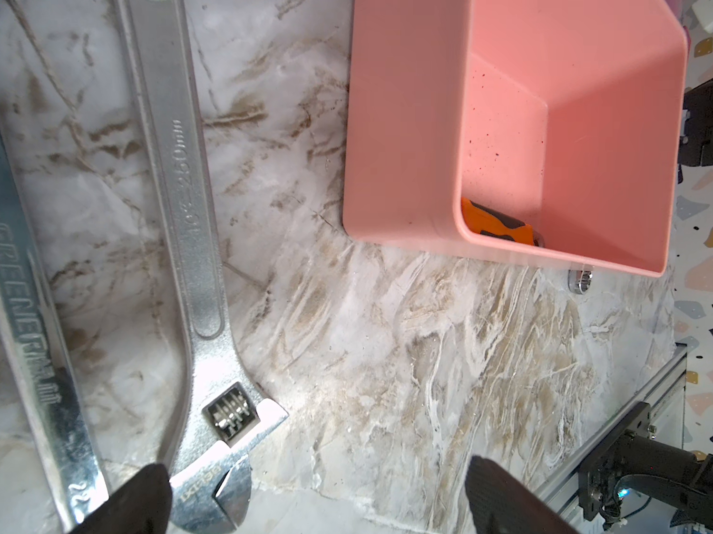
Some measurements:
The along-axis distance from the fingertips to the wrench @ (227, 416) works out to 4.6 centimetres.
To line the gripper up with the salmon-pink storage box @ (516, 103), it should move 16.0 centimetres to the right and 10.1 centimetres up.
Horizontally, the wrench @ (227, 416) is offset from the gripper to the left.
The axial distance from the jaws to the salmon-pink storage box @ (516, 103) is 23.5 centimetres.
